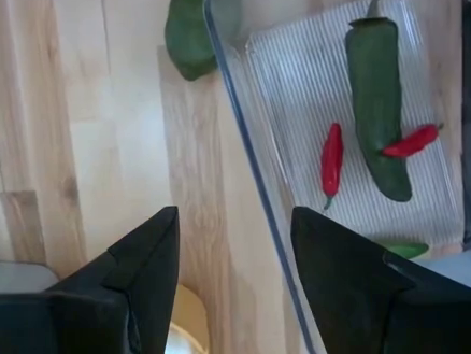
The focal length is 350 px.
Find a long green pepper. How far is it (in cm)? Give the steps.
Location: (376, 89)
Edge pixels: (369, 7), (385, 196)
Size in the image = √((385 - 369)² + (196 - 7)²) = 190 px
True size ≈ 13.4 cm
Depth = focal length × true size / size in the image = 350 × 13.4 / 190 = 24.7 cm
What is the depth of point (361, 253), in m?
0.07
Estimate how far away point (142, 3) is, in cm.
28.8
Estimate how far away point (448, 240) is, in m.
0.27
